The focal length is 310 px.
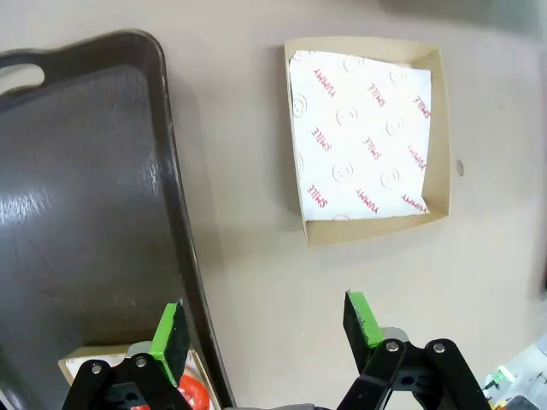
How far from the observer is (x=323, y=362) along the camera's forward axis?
0.936 ft

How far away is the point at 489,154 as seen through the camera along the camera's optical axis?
0.873 feet

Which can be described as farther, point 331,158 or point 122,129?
point 331,158

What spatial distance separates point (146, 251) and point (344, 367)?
9.07 inches

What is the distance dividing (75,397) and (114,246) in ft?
0.551

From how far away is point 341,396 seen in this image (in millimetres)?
304

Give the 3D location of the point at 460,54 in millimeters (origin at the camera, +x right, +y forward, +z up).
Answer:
(183, 236, 151)

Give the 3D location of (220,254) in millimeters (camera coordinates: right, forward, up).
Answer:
(-41, 240, -35)

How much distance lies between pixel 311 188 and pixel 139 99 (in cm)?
14.6

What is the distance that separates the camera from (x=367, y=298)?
0.275 metres

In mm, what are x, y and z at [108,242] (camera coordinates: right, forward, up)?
(-129, 218, -26)

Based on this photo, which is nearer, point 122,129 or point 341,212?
point 122,129

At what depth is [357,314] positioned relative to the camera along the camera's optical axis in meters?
0.124

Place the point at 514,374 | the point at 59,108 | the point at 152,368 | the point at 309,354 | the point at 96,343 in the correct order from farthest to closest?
the point at 514,374 > the point at 309,354 > the point at 96,343 > the point at 59,108 > the point at 152,368

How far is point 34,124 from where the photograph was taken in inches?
7.34

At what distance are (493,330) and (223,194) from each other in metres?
0.411

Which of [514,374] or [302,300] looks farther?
[514,374]

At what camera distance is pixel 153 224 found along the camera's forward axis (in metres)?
0.221

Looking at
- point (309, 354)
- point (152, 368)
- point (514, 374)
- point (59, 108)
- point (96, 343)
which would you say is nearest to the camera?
point (152, 368)

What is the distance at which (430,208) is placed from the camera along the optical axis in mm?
250

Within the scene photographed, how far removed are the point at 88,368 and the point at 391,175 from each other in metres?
0.247

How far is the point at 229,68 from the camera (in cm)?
20.9

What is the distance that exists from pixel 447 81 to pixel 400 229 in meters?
0.149
